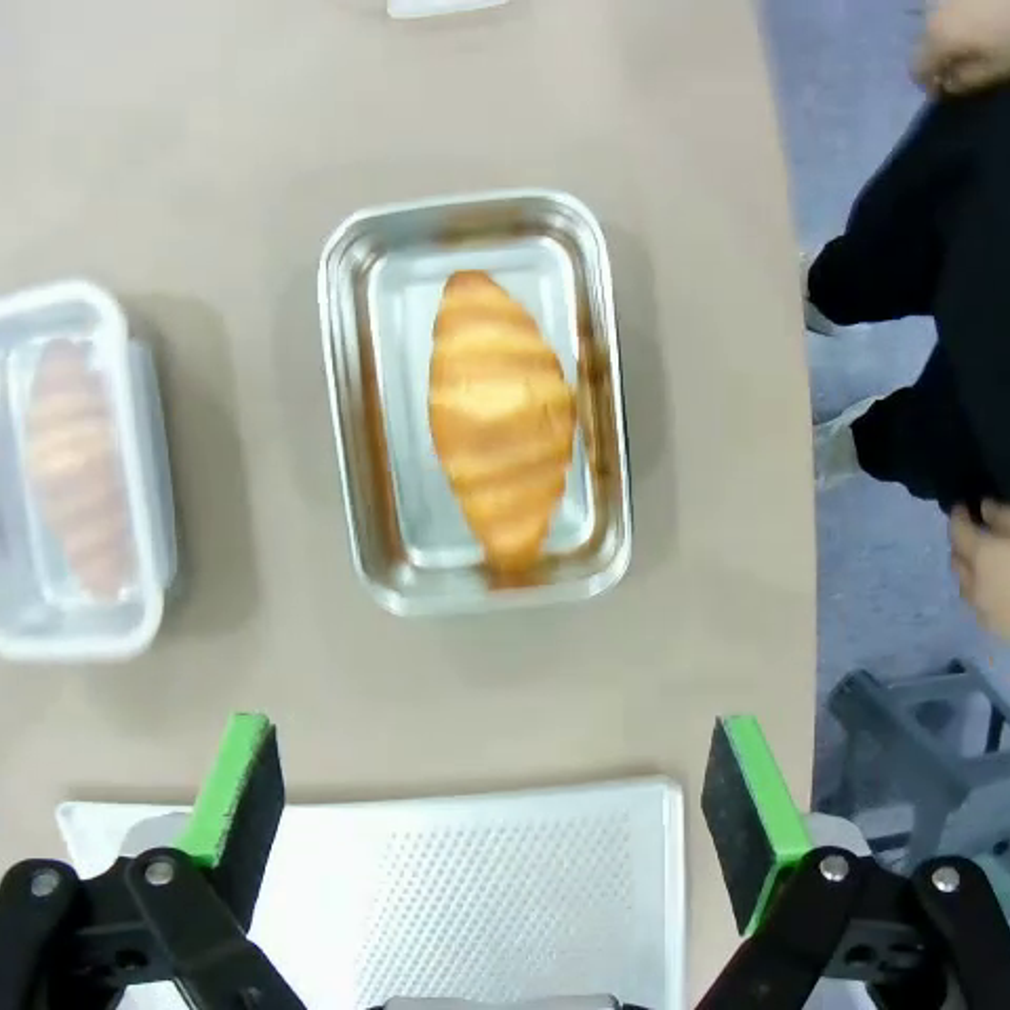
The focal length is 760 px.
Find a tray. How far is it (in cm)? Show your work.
Location: (388, 261)
Edge pixels: (455, 198), (498, 607)
Apparent span = sqrt((498 - 455)^2 + (607 - 198)^2) = 411 px
Real span ≈ 18.6 cm
Depth = focal length * real span / apparent span = 760 * 18.6 / 411 = 34.4 cm
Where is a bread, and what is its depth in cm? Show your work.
Location: (499, 398)
Edge pixels: (502, 289), (502, 569)
Apparent span = 569 - 289 = 280 px
Real span ≈ 13.5 cm
Depth = focal length * real span / apparent span = 760 * 13.5 / 280 = 36.6 cm
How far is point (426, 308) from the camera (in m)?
0.37
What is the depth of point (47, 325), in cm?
36.0
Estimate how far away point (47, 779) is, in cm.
44.3
